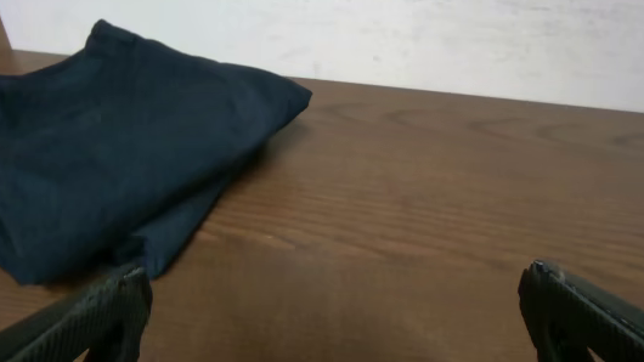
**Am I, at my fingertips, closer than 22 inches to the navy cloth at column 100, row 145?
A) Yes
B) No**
A

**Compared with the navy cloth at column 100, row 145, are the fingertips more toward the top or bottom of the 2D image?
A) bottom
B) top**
A

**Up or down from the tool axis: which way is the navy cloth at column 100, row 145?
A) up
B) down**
B

